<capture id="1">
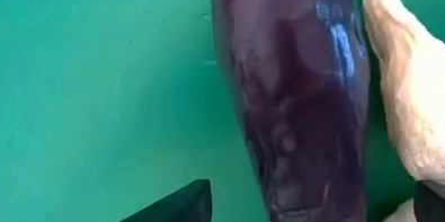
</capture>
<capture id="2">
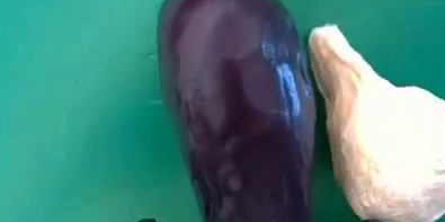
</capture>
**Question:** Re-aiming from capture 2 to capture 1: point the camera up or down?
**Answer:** down

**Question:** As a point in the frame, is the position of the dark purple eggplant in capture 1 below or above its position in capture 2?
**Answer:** above

